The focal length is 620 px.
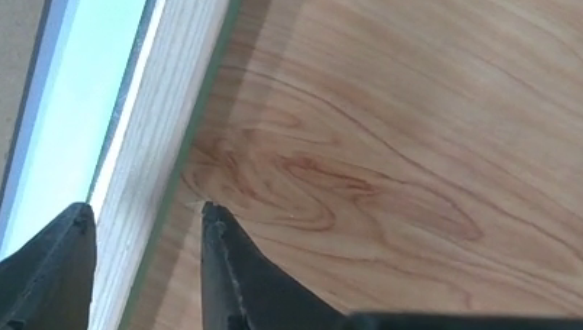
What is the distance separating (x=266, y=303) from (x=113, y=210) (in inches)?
3.19

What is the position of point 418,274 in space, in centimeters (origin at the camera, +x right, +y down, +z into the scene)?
(3.3, 3.0, 18.0)

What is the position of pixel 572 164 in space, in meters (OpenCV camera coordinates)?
(0.067, 0.000, 0.170)

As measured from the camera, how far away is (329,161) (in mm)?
173

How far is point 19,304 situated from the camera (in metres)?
0.081

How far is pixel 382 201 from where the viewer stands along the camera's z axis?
0.175m

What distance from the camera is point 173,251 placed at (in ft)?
0.603

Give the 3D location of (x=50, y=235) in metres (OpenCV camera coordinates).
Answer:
(-0.046, 0.014, 0.114)

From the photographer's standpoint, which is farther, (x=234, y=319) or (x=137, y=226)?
(x=137, y=226)

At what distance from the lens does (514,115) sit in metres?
0.167

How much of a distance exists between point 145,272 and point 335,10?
0.092 m

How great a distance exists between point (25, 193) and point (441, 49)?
121 mm

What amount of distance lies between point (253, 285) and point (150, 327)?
109mm

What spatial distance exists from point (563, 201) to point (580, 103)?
0.025m

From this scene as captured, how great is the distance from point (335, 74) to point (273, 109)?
19 mm

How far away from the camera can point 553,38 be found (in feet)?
0.529

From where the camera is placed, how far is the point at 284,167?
175mm

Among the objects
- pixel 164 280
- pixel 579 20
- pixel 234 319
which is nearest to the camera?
pixel 234 319

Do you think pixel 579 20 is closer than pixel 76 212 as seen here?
No

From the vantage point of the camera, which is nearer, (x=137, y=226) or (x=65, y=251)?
(x=65, y=251)

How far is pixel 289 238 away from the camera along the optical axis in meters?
0.180

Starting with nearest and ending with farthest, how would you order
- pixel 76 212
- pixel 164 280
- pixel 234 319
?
pixel 234 319 → pixel 76 212 → pixel 164 280

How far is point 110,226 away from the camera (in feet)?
0.517
